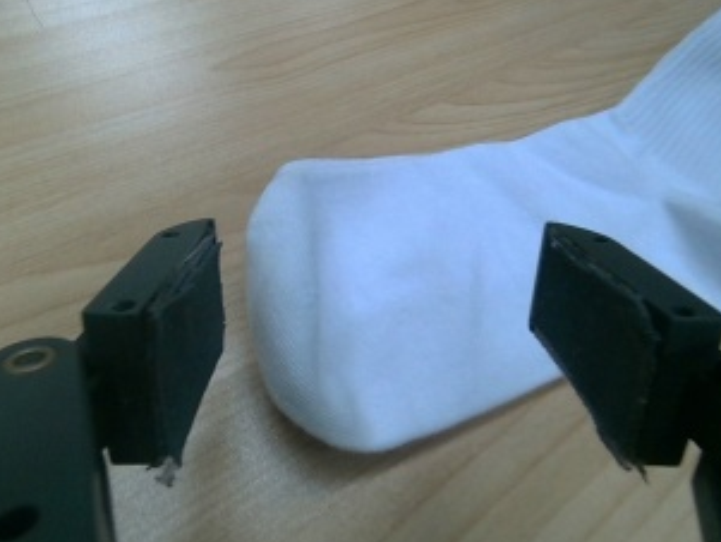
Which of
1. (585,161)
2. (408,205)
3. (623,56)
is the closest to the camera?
(408,205)

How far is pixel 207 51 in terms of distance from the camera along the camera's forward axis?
19.7 centimetres

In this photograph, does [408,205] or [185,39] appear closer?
[408,205]

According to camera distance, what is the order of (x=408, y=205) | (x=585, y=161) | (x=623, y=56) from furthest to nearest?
(x=623, y=56), (x=585, y=161), (x=408, y=205)

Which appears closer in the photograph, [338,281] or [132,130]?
[338,281]

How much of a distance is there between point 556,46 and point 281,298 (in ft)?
0.627

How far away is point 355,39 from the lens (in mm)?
216

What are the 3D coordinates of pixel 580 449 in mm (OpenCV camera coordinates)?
(59, 48, 140)

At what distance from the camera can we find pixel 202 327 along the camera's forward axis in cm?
9.1

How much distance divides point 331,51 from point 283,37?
0.80 inches

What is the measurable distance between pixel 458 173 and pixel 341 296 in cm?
6.3

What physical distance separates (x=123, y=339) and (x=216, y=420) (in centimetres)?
6.3

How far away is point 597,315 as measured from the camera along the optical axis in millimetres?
88

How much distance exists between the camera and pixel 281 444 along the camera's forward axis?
12.7 centimetres

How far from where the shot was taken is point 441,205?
165mm

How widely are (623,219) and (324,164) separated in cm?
10.0

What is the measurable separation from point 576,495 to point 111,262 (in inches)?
5.48

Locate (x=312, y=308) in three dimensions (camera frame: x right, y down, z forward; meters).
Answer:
(-0.012, 0.009, 0.127)

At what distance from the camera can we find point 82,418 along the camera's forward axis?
0.060 meters

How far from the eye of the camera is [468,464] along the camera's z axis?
0.437 ft

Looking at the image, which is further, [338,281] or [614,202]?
[614,202]

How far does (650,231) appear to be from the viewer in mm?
174

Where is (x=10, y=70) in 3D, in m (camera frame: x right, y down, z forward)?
(-0.121, -0.069, 0.175)
